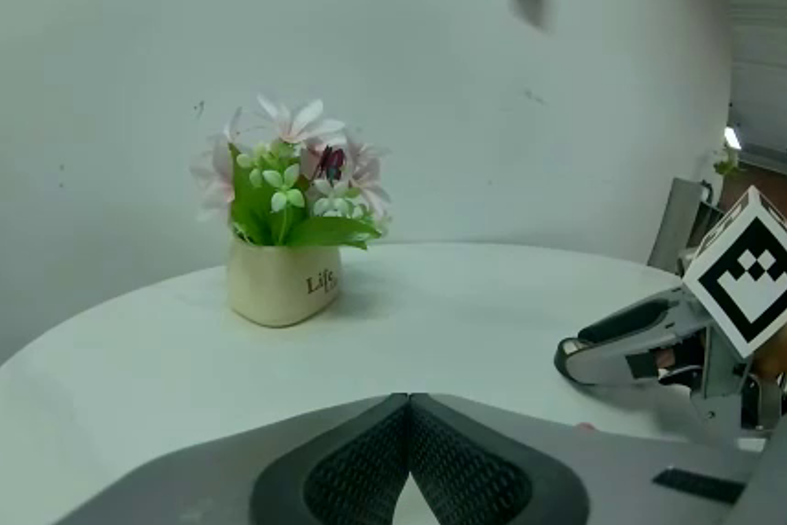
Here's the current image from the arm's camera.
approx. length of the small cream flowerpot (centimeters): 10.8
the small cream flowerpot distance from lens (centimeters): 23.2
